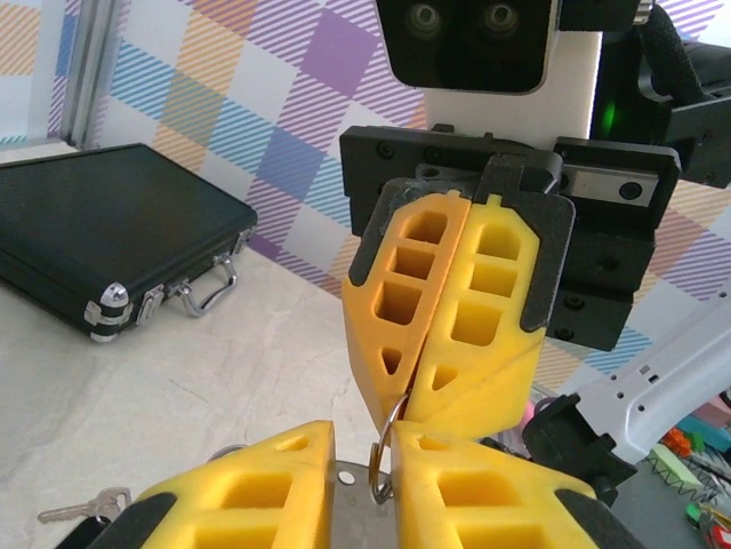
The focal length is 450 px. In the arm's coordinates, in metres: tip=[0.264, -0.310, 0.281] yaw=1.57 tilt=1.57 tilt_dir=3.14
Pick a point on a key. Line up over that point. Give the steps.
Key: pixel (87, 508)
Going straight down, the gripper lands: below the picture
Error right in the picture ≈ -0.078 m
Error up in the picture ≈ 0.132 m
Picture right, in the arm's axes = (cos(yaw), sin(yaw)) = (cos(1.57), sin(1.57)) = (0.001, 1.000)
Picture up, in the arm's axes = (-sin(yaw), cos(yaw)) = (-1.000, 0.001)
Move = error right · picture right + error up · picture up = -0.078 · (0.001, 1.000) + 0.132 · (-1.000, 0.001) = (-0.132, -0.078) m
Target = tip + move = (0.264, -0.310) + (-0.132, -0.078) = (0.132, -0.388) m
Distance to move = √((-0.132)² + (-0.078)²) = 0.153 m
Lined up already (within 0.02 m)? 0.153 ≥ 0.02, so no
